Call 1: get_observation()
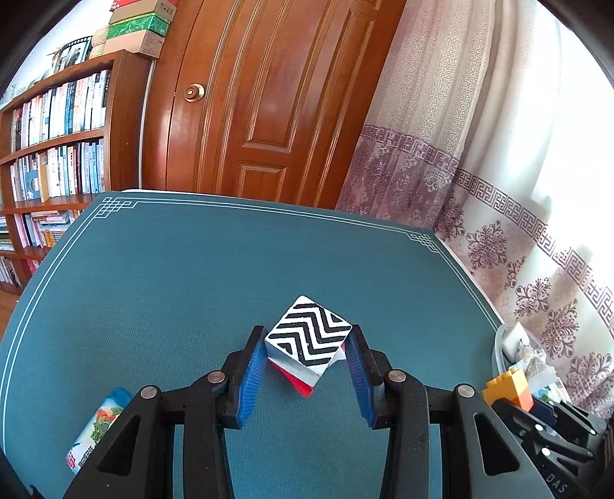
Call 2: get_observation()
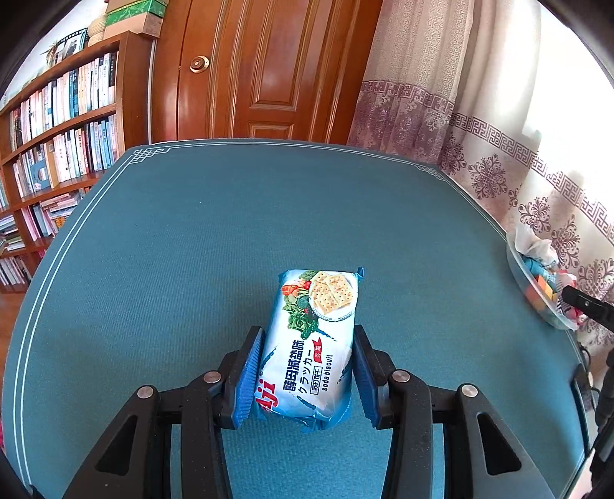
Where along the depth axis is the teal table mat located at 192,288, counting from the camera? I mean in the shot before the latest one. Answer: 0.225 meters
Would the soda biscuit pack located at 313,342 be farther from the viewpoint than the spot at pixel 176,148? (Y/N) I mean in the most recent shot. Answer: N
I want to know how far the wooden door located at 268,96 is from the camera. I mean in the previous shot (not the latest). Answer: 0.639 meters
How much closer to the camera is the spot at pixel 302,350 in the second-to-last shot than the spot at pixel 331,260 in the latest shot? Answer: 0.103 meters
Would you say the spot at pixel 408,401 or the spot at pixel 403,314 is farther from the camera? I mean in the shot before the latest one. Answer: The spot at pixel 403,314
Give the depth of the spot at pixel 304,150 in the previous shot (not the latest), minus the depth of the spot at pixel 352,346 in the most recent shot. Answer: 0.692 meters
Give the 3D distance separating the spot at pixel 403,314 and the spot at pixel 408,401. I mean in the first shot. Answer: 0.238 meters
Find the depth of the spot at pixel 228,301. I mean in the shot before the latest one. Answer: 0.227 meters
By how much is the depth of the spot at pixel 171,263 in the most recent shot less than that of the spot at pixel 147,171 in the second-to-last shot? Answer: 0.525 meters
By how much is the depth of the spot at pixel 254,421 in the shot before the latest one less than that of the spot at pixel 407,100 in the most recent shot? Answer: 0.307 meters
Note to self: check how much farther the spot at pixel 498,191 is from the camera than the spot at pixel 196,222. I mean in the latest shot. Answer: 0.248 meters
